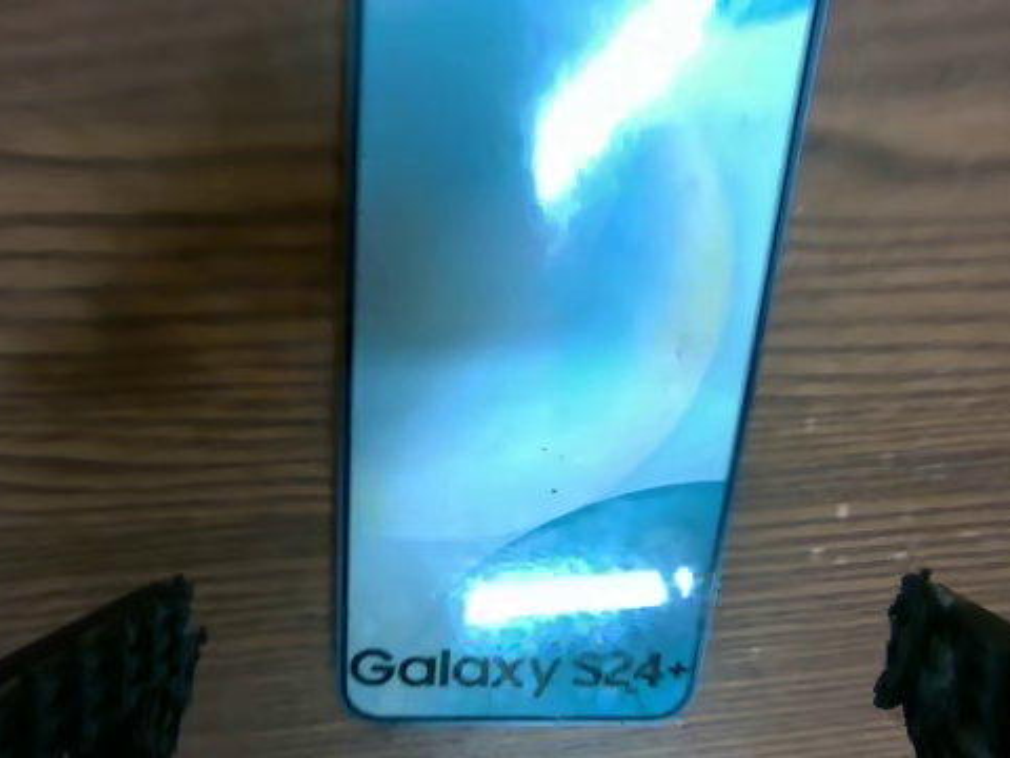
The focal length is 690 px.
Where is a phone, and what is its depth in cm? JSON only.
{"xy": [573, 137], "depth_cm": 11.4}
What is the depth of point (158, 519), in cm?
13.3
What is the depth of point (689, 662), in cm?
14.5
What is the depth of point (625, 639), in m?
0.14
